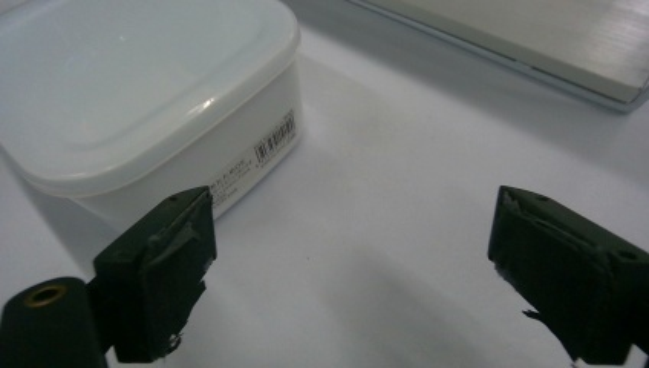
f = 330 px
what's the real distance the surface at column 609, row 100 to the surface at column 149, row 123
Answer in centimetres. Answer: Approx. 22.4 centimetres
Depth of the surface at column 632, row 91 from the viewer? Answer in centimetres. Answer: Approx. 16.9 centimetres
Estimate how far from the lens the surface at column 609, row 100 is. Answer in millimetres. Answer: Approx. 178 millimetres
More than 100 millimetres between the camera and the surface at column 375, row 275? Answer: Yes
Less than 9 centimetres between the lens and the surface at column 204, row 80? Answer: No
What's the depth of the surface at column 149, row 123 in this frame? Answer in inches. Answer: Approx. 4.3 inches
